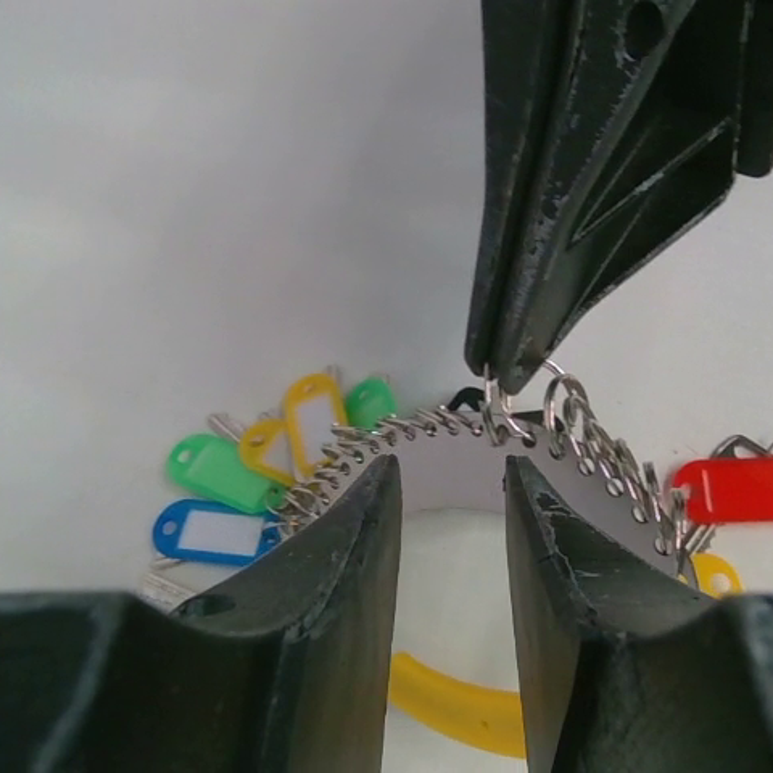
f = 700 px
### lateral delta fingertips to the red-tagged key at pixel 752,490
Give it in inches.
right by 3.9 in

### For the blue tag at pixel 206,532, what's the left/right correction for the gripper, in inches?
left by 3.5 in

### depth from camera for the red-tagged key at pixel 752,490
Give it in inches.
9.1 in

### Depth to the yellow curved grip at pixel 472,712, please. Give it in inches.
7.9 in

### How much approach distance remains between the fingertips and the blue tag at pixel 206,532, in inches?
1.5 in

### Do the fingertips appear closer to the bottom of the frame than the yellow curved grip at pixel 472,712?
no

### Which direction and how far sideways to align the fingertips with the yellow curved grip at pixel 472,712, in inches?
right by 0.2 in

